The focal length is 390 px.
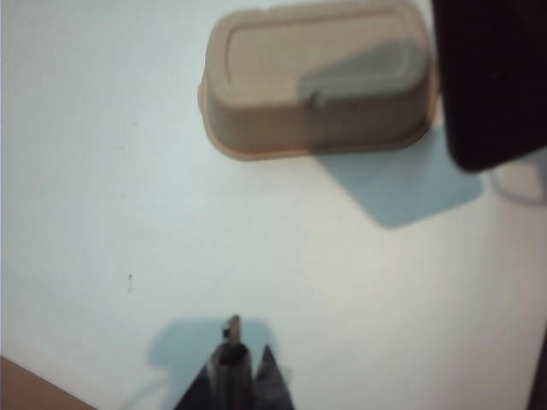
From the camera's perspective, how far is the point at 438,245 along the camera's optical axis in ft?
0.916

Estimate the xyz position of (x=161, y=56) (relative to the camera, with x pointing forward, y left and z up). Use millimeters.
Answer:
(329, 101, 126)

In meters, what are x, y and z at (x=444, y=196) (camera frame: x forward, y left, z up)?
(0.285, -0.120, 0.007)

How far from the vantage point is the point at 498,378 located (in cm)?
26.0

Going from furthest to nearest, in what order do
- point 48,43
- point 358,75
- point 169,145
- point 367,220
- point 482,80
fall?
point 48,43 > point 169,145 > point 367,220 > point 358,75 > point 482,80

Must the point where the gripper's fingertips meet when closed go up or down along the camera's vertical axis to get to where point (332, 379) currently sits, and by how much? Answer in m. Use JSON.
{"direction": "down", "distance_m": 0.082}

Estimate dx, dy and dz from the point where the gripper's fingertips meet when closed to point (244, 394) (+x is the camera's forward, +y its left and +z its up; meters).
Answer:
(-0.013, -0.002, -0.002)

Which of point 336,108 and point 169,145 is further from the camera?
point 169,145

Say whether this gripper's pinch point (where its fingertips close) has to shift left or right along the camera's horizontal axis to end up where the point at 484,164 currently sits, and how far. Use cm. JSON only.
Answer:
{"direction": "right", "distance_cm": 9.8}

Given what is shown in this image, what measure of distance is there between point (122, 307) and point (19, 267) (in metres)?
0.093

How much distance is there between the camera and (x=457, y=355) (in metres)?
0.265

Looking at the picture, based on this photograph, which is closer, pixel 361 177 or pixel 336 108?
pixel 336 108

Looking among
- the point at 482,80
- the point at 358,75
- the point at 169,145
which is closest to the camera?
the point at 482,80

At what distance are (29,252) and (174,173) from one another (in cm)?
13.0

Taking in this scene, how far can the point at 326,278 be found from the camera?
282mm

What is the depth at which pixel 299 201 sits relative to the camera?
29.5 centimetres

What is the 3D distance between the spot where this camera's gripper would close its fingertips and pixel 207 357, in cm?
20.2

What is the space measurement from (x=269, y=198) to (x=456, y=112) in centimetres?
16.2

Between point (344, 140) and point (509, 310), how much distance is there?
0.541 feet

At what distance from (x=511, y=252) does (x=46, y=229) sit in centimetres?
35.0

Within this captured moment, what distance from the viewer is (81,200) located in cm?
31.2

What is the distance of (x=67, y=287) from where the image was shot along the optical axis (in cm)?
29.9

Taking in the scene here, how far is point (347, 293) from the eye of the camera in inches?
10.98

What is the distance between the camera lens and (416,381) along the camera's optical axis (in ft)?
0.866

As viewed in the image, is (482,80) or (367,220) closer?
(482,80)

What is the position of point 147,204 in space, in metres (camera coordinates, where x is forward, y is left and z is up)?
(0.306, 0.105, 0.001)

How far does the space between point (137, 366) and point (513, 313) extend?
267 mm
